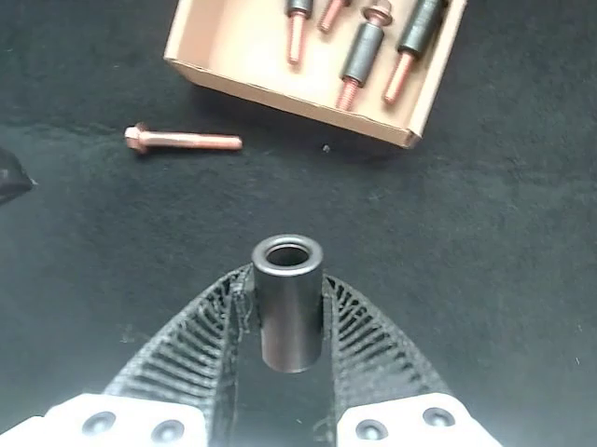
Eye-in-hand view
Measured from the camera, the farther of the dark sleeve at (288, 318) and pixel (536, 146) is pixel (536, 146).
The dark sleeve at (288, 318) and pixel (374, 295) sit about 6.5 inches from each other.
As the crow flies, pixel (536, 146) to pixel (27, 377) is 15.1 inches.
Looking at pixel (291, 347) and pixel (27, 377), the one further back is pixel (27, 377).
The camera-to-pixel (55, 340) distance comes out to 12.3 inches.
